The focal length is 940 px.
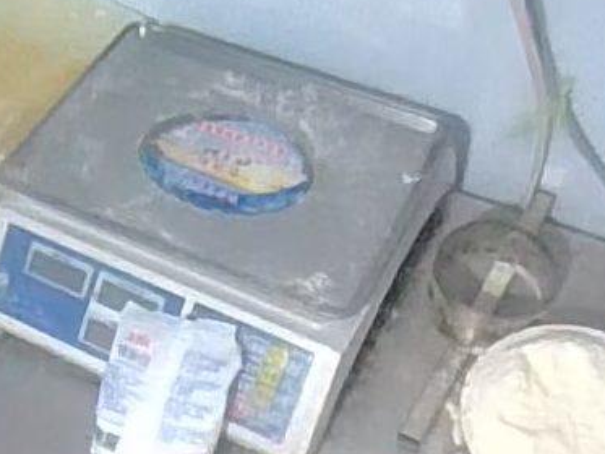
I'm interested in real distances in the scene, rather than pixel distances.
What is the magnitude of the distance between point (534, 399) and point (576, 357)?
51 millimetres

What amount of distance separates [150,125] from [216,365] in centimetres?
23.2

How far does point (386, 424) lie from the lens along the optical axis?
29.78 inches

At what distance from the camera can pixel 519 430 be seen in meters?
0.667

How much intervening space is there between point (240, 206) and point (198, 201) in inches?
1.35

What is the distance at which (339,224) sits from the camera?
73.7cm

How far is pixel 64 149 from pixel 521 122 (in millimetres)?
401

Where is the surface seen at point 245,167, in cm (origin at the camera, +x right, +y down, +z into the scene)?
(-4.8, -5.0, 78.8)

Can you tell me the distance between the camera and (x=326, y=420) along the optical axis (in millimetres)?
718

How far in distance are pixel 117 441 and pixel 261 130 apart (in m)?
0.293

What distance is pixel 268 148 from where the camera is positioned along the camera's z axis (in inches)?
31.64

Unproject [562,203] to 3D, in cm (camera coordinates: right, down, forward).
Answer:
(23.8, -2.2, 87.6)

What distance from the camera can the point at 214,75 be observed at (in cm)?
84.8

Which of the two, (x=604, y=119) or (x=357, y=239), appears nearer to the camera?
(x=357, y=239)

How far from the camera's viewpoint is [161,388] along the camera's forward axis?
2.291 feet

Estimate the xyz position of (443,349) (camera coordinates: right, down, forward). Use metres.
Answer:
(0.118, 0.103, 0.793)

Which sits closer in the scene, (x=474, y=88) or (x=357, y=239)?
(x=357, y=239)

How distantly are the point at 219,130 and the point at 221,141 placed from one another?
0.043 feet

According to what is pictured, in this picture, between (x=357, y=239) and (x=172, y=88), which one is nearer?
(x=357, y=239)

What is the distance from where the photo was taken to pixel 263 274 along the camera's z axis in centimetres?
71.4

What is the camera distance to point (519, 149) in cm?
86.3
